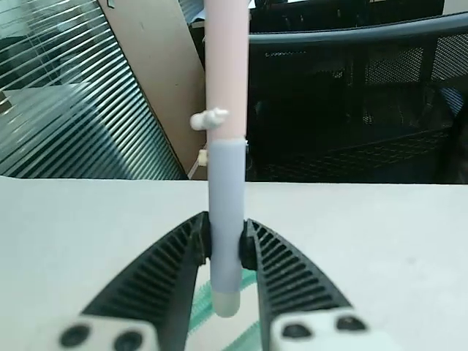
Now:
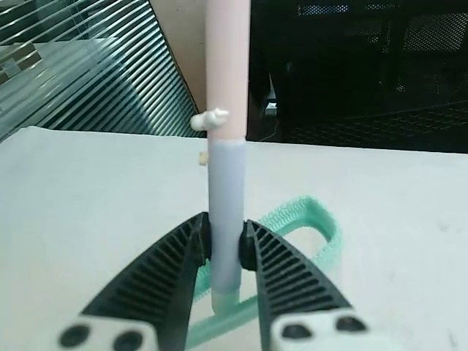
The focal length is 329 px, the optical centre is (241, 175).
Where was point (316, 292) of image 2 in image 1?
on the gripper
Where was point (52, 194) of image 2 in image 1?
[22, 244]
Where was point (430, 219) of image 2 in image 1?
[398, 251]
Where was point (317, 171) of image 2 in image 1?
[290, 207]
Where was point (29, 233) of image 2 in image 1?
out of view
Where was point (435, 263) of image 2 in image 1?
[406, 294]
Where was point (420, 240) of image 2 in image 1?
[391, 272]
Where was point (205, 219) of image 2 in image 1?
on the gripper
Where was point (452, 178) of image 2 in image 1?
[416, 208]
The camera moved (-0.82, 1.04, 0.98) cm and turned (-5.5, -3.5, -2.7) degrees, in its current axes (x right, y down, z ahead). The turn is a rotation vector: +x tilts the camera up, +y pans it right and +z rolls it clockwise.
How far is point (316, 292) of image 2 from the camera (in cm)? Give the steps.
Match in image 1: it moves with the camera, so can't triangulate
Depth ≈ 9.1 cm
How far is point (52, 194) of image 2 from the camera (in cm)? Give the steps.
Match in image 1: (22, 244)
Lens distortion: small
Without the rotation = (22, 244) rotated by (5.5, 3.5, 2.7) degrees = (50, 200)
Parallax in y = 200 − 194 = 6 px, too small to triangulate
Depth ≈ 50.4 cm
